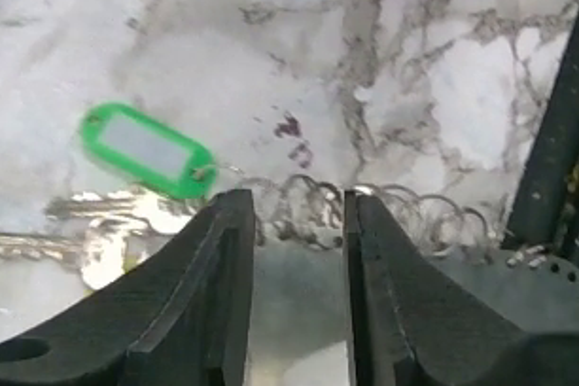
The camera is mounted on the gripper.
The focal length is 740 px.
**Question:** I need the length of the green tag. Report lengths in centimetres. Digits only.
**Answer:** 4.9

**Question:** Can you estimate how wide the green tag actually is, in centimetres? Digits only.
**Answer:** 2.2

**Question:** If I drew a straight line from the keys at (106, 256) to the green tag at (152, 152), how long would it be, in centimetres? Digits only.
**Answer:** 3.8

